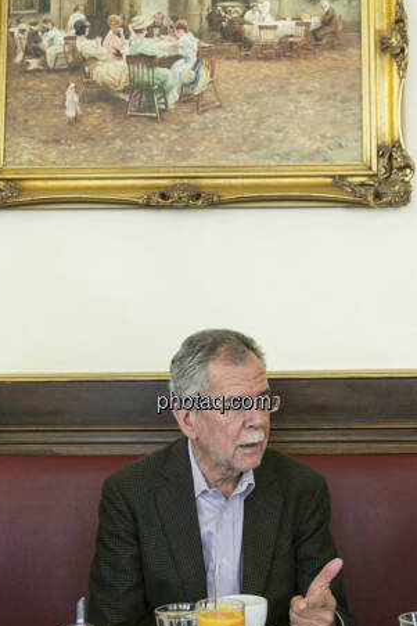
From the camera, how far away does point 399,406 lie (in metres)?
2.59

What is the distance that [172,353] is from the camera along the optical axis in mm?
2699

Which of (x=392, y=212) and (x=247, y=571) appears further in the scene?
(x=392, y=212)

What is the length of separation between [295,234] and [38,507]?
111 cm

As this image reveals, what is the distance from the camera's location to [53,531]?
243 cm

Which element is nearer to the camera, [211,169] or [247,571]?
[247,571]

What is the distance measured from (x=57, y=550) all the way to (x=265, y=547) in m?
0.64

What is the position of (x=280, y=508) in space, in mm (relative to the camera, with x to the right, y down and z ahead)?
(180, 489, 2184)

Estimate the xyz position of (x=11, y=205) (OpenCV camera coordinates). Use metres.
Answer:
(-0.61, -0.33, 2.71)

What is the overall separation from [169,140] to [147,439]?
0.93m

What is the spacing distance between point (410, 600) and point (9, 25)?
211cm

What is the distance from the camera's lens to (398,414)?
2585 millimetres

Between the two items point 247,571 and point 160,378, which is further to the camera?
point 160,378

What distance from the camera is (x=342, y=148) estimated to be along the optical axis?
2670 millimetres

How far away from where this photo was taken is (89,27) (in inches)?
108

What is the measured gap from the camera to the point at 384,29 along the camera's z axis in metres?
2.68

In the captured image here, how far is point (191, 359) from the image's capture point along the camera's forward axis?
220 cm

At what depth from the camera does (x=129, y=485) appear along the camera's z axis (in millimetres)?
2184

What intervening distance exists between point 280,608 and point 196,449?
0.43m

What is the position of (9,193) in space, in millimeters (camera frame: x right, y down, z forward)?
(-617, -371, 2695)

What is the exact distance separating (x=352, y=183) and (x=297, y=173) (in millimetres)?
171
